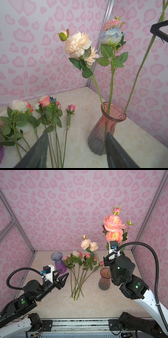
Is the pale blue rose at (112, 35) to your left, gripper-wise? Answer yes or no.
Answer:
no
tcp to the pale blue rose at (112, 35) along the approach axis, how far
(Unit: m) Tell me briefly.
Answer:
0.302 meters along the approach axis.
Which direction, up or down in its own view, must the hand go to point right at the pale blue rose at (112, 35)? Answer in a sentence.
Answer:
It's up.
